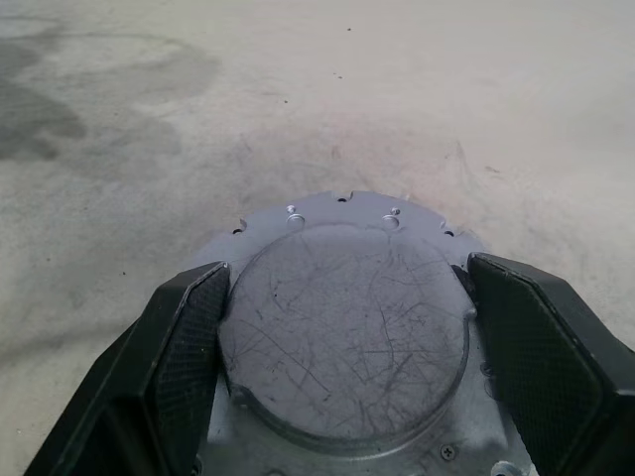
Of the spot at (x=184, y=278) and the spot at (x=366, y=132), the one in front from the camera's view is the spot at (x=184, y=278).
A string stretched from the spot at (x=52, y=196) to the spot at (x=184, y=278) would measure 4 in.
In the real scene, the lid at (x=342, y=337) and the spot at (x=571, y=255) are separated by 4 in, point to point.
